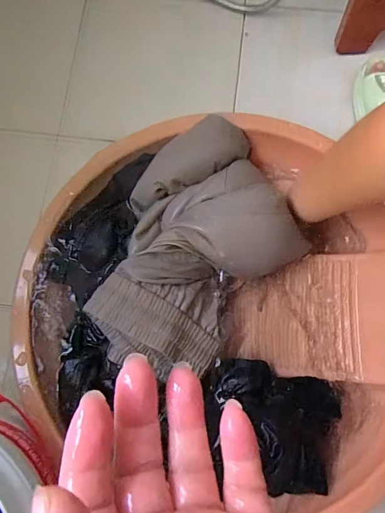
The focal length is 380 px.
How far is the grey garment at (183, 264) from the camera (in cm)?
44.4
